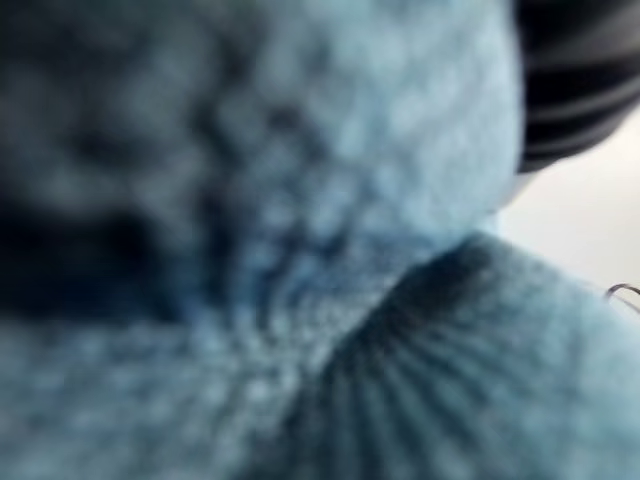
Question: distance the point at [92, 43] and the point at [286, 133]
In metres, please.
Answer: 0.041 metres

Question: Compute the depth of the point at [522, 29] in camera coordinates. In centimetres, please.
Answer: 6.0 centimetres

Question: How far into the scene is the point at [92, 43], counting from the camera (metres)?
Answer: 0.047 metres

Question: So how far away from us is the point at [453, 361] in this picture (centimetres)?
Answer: 5.5 centimetres

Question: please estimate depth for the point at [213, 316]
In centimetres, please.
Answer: 7.0 centimetres

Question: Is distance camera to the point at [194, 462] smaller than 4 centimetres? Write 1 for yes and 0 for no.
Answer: 0

